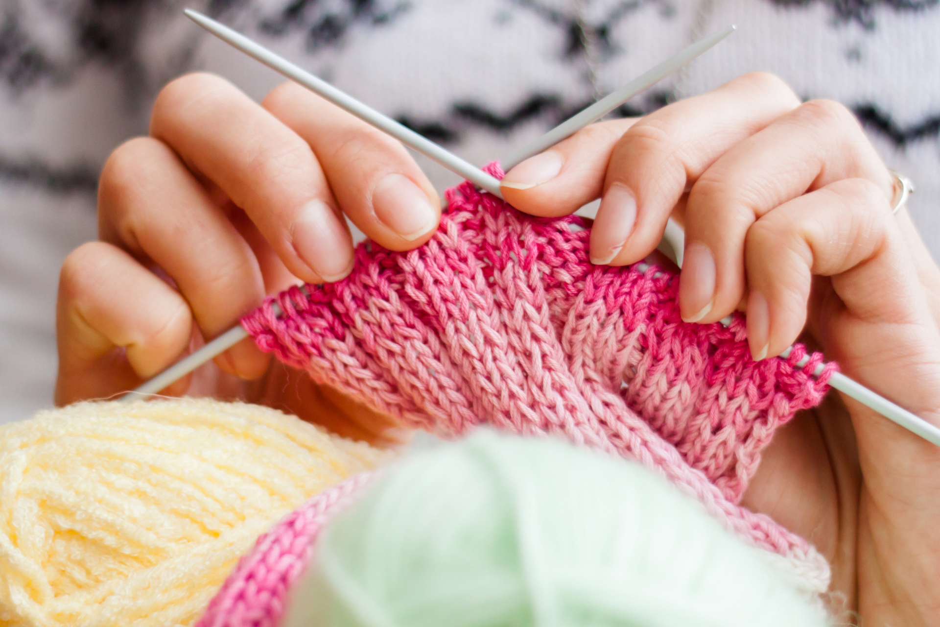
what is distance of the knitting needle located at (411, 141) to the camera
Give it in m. 0.149 m
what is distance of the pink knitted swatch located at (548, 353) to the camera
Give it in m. 0.152 m
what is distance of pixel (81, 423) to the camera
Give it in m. 0.150 m
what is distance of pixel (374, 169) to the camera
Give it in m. 0.154 m
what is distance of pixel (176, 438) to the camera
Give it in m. 0.152 m
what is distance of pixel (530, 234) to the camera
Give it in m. 0.152 m
